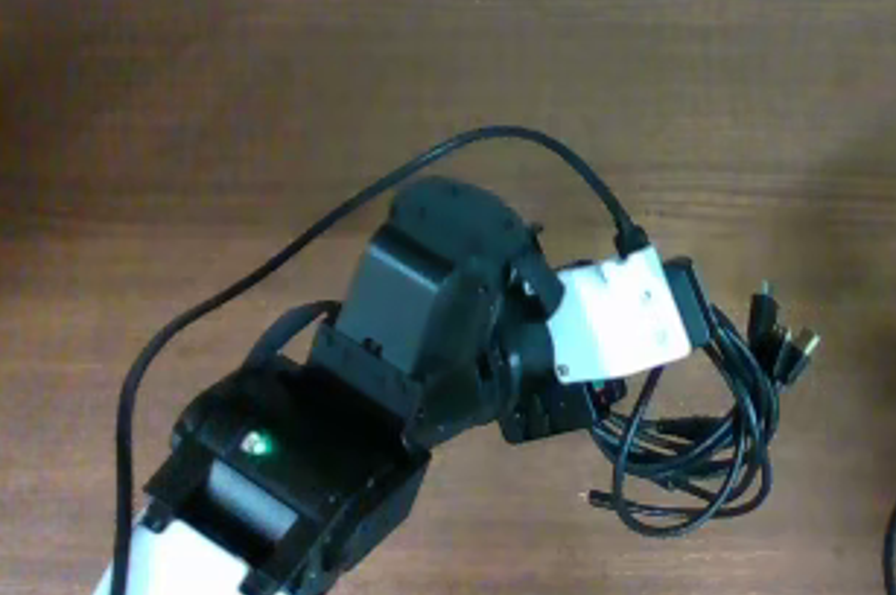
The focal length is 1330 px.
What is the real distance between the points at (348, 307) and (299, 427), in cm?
4.9
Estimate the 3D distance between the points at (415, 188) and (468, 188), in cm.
2.4
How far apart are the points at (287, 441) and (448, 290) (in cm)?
8.2
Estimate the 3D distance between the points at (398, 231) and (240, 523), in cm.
12.0
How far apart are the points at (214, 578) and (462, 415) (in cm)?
13.6
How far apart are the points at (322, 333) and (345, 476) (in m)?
0.064
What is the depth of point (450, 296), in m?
0.523
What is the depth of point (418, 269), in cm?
50.4
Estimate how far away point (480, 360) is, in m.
0.601
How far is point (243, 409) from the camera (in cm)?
50.5
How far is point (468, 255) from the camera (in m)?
0.517
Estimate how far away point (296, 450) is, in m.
0.498
